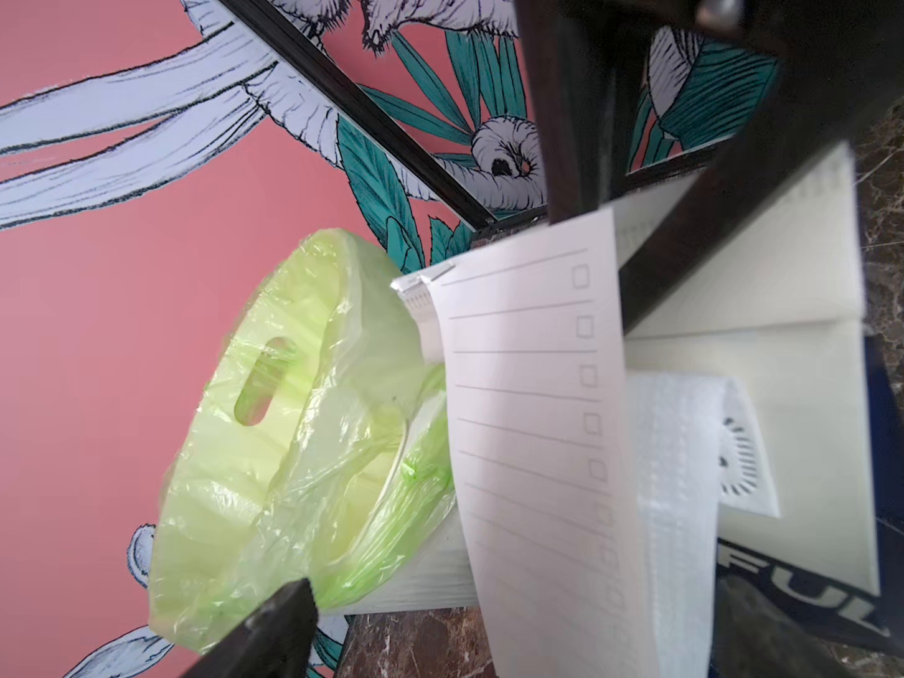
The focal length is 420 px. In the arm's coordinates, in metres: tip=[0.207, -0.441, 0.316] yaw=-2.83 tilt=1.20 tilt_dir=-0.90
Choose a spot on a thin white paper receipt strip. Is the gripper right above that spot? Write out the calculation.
Thin white paper receipt strip: at (527, 307)
Where the gripper would land: (800, 639)
Gap right in the picture ≈ 0.026 m (as if seen from straight overhead; perspective puts the point's pixel left of the landing spot)
Gap up in the picture ≈ 0.051 m
Picture right, in the arm's axes = (cos(yaw), sin(yaw)) = (cos(-2.83), sin(-2.83)) = (-0.952, -0.307)
Picture up, in the arm's axes = (-sin(yaw), cos(yaw)) = (0.307, -0.952)
Move = gap right × picture right + gap up × picture up = 0.026 × (-0.952, -0.307) + 0.051 × (0.307, -0.952) = (-0.009, -0.057) m
Target = tip + move = (0.207, -0.441) + (-0.009, -0.057) = (0.198, -0.498) m
Distance to move = √((-0.009)² + (-0.057)²) = 0.058 m
Lined up (within 0.02 m)? 0.058 ≥ 0.02, so no
